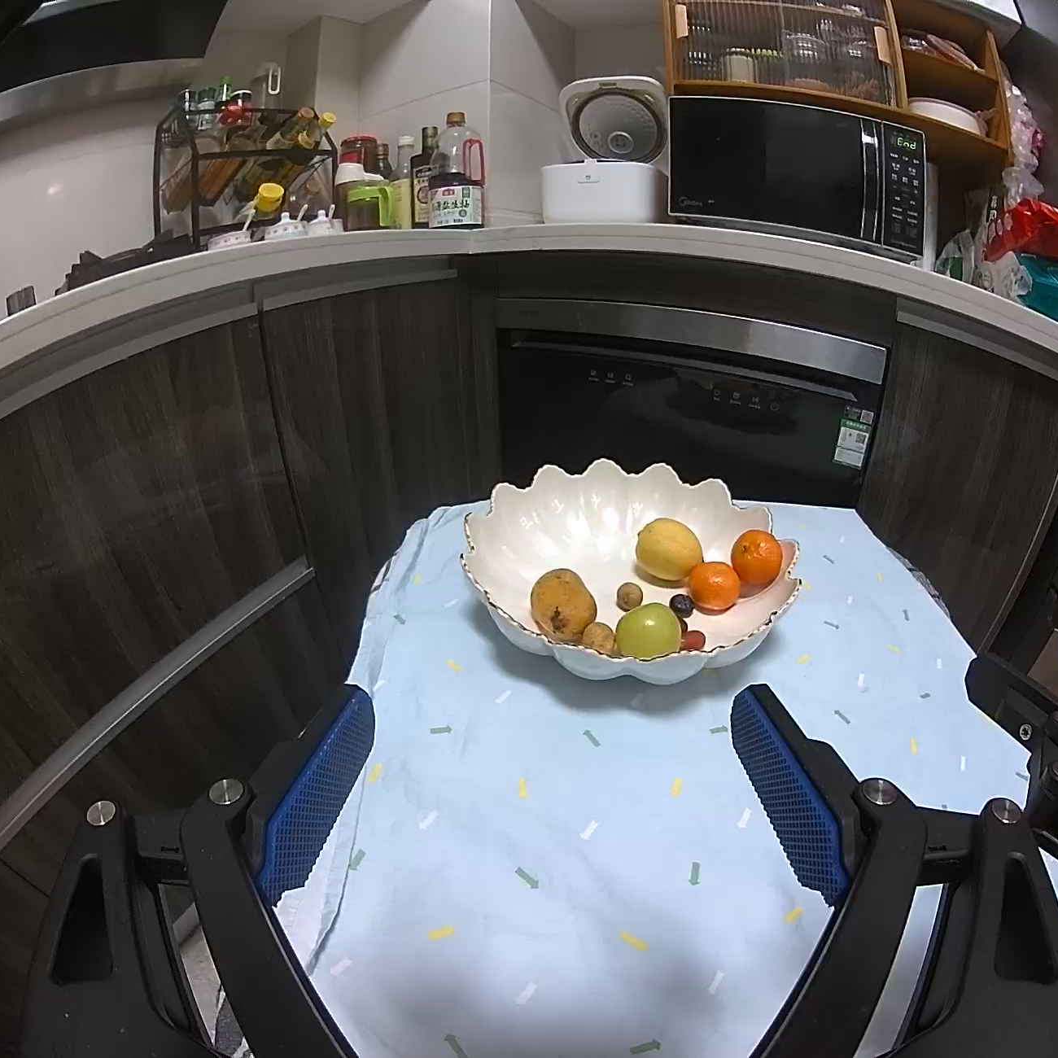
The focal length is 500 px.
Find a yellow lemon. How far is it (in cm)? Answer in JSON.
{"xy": [668, 549], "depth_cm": 41.9}
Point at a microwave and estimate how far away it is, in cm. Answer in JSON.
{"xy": [793, 175], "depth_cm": 54.5}
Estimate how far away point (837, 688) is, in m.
0.339
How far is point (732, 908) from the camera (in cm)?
20.7
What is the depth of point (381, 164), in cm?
74.0
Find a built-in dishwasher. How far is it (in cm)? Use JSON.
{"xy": [688, 406], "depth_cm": 66.7}
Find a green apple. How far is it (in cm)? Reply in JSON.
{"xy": [648, 631], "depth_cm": 33.9}
